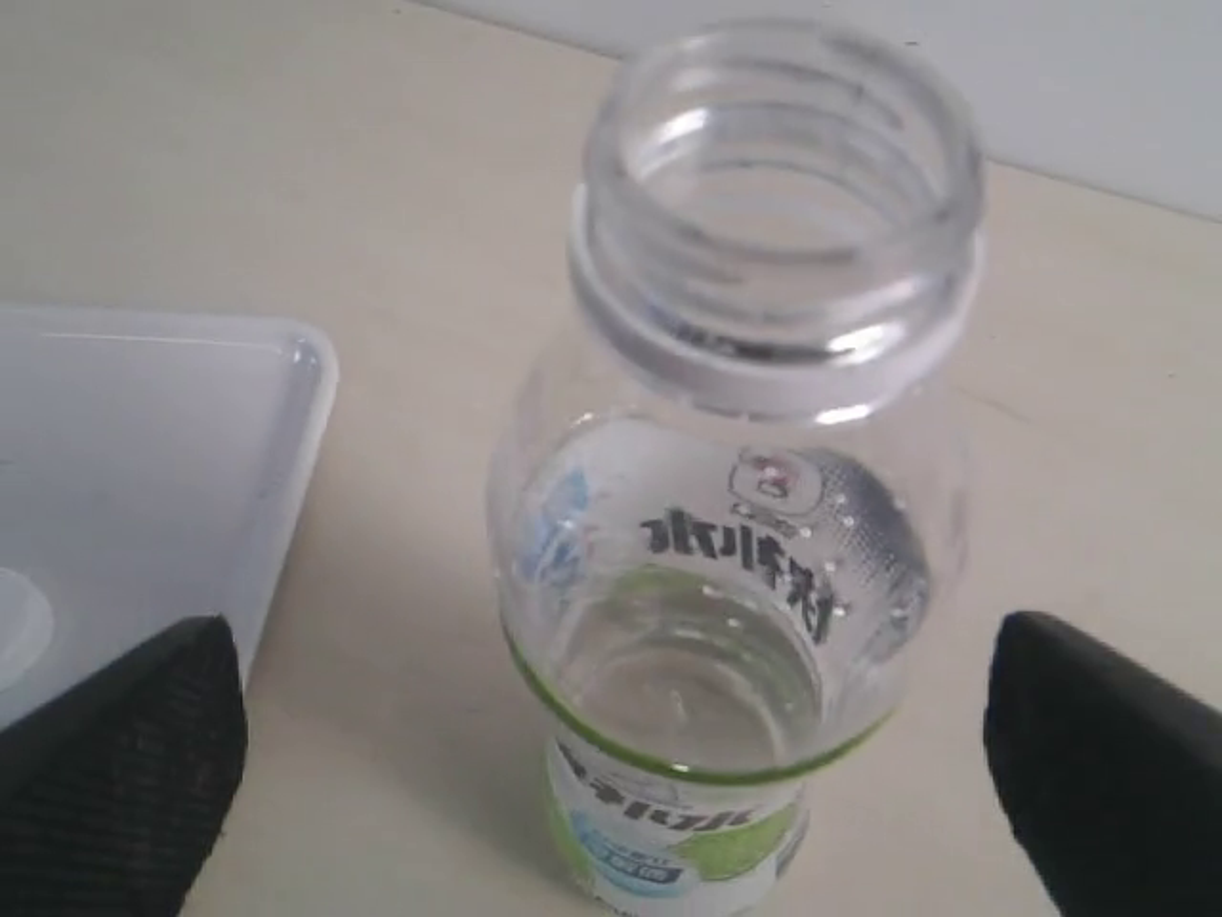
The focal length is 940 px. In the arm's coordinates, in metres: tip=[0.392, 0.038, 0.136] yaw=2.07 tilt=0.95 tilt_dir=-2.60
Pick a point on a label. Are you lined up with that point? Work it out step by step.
Label: at (655, 845)
Spot straight below the gripper: (622, 784)
Offset right in the image ≈ 0.005 m
Offset up in the image ≈ -0.003 m
Image right, in the arm's axes = (cos(yaw), sin(yaw)) = (cos(2.07), sin(2.07)) = (-0.479, 0.878)
Image up, in the arm's axes = (-sin(yaw), cos(yaw)) = (-0.878, -0.479)
Move = offset right × image right + offset up × image up = 0.005 × (-0.479, 0.878) + (-0.003) × (-0.878, -0.479) = (0.000, 0.006) m
New position = tip + move = (0.392, 0.038) + (0.000, 0.006) = (0.392, 0.044) m
Length of the move = √(0.000² + 0.006²) = 0.006 m
Lined up (within 0.02 m)? 0.006 < 0.02, so yes
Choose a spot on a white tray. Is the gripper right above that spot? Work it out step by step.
White tray: at (159, 434)
Spot straight below the gripper: (622, 784)
Offset right in the image ≈ -0.174 m
Offset up in the image ≈ 0.153 m
Image right, in the arm's axes = (cos(yaw), sin(yaw)) = (cos(2.07), sin(2.07)) = (-0.479, 0.878)
Image up, in the arm's axes = (-sin(yaw), cos(yaw)) = (-0.878, -0.479)
Move = offset right × image right + offset up × image up = -0.174 × (-0.479, 0.878) + 0.153 × (-0.878, -0.479) = (-0.051, -0.226) m
New position = tip + move = (0.392, 0.038) + (-0.051, -0.226) = (0.341, -0.188) m
Length of the move = √((-0.051)² + (-0.226)²) = 0.232 m
Lined up (within 0.02 m)? 0.232 ≥ 0.02, so no
